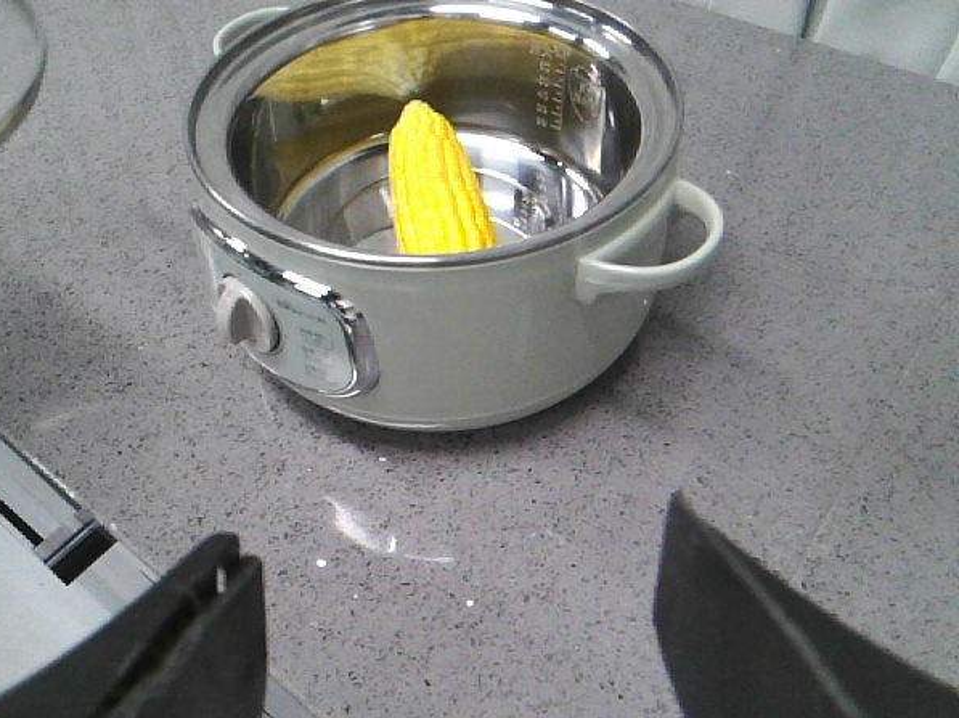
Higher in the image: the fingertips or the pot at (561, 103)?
The pot at (561, 103).
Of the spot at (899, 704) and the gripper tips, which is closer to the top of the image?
The gripper tips.
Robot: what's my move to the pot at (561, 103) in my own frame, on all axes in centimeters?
Right 6.4 centimeters, up 5.3 centimeters and forward 38.2 centimeters.
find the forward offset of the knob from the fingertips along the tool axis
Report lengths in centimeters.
24.8 centimeters.
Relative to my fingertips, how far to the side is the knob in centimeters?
Left 9.3 centimeters.
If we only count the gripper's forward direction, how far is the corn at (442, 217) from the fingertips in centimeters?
29.7 centimeters.
